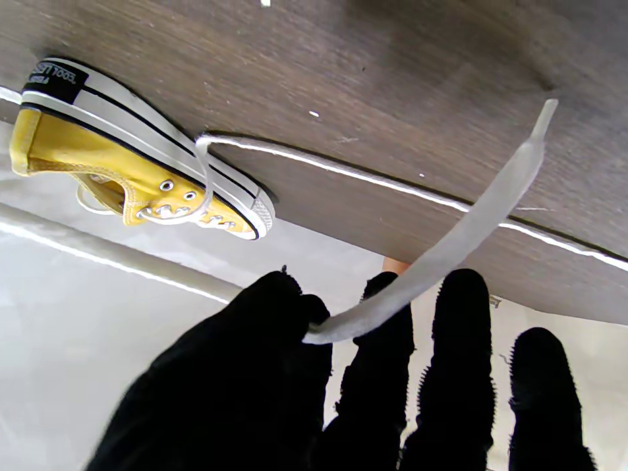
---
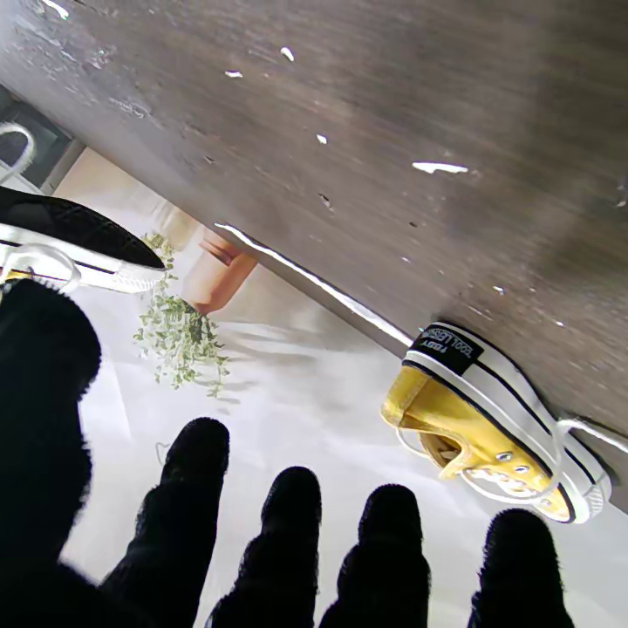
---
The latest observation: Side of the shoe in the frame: right.
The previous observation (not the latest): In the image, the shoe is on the left.
